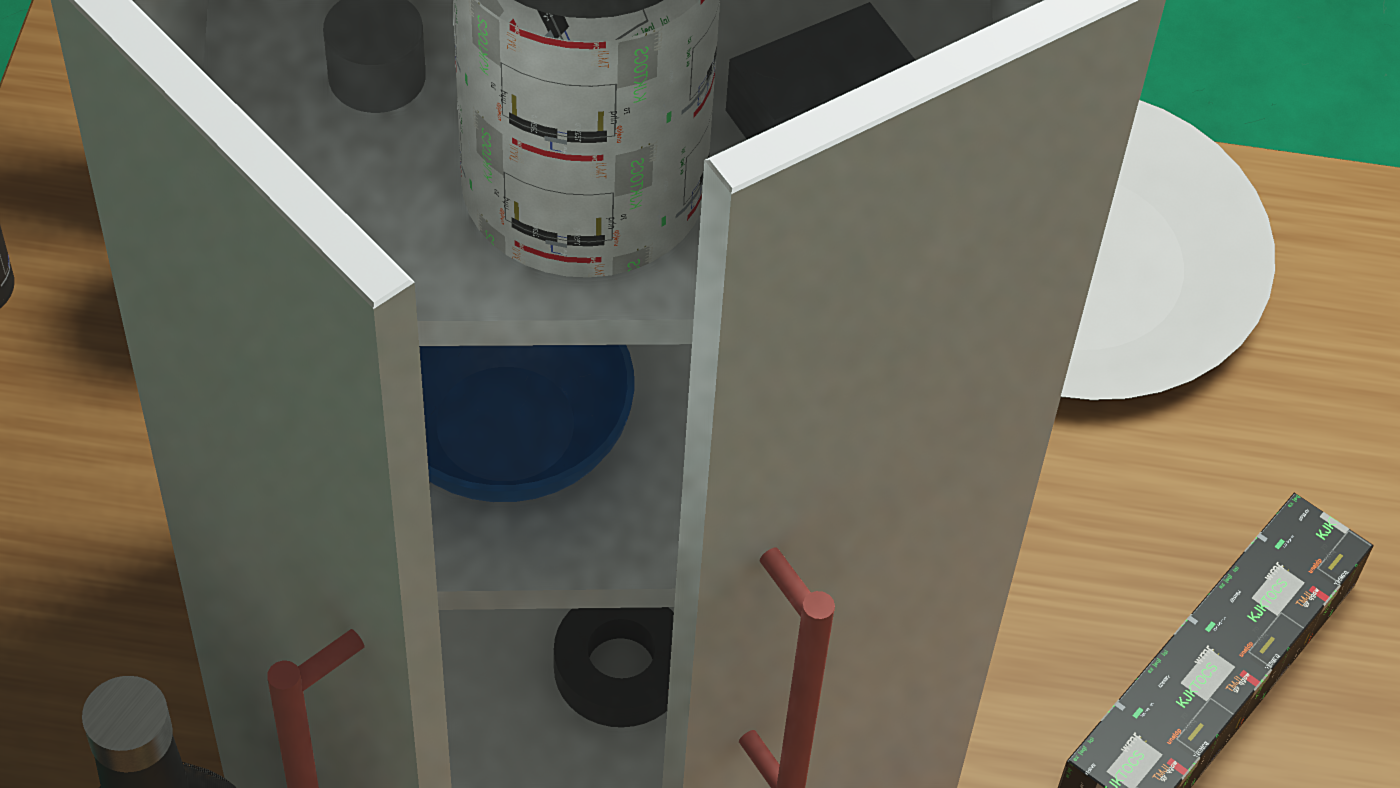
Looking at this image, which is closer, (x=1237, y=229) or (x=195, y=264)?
(x=195, y=264)

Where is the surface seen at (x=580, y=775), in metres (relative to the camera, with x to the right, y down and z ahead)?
(-0.056, 0.178, 1.302)

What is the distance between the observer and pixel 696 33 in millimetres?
907

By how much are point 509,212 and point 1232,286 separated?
61.8cm

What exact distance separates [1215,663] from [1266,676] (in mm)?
25

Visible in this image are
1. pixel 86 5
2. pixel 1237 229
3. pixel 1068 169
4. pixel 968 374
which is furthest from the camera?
pixel 1237 229

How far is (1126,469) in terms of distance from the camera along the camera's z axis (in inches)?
56.26

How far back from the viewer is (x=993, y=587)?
111.4cm

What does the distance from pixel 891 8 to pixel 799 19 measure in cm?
3.6

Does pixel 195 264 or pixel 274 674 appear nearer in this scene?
pixel 195 264

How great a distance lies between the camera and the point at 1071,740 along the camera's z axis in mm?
1340

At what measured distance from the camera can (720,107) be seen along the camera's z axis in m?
1.041

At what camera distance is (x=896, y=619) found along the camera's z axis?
42.59 inches

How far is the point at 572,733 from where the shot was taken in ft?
4.312

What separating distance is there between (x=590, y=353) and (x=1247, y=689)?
1.200 feet

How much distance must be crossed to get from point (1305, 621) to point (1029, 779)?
153 mm

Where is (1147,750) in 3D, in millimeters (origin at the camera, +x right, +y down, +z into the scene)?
(208, 166, 1293)

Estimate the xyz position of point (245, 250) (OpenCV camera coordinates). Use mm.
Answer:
(-132, -42, 809)

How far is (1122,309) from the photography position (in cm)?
148.1

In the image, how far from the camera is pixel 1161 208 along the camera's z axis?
1.520 meters

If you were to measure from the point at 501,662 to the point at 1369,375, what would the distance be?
48.8 cm

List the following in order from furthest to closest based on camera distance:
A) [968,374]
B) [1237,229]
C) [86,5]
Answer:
1. [1237,229]
2. [968,374]
3. [86,5]
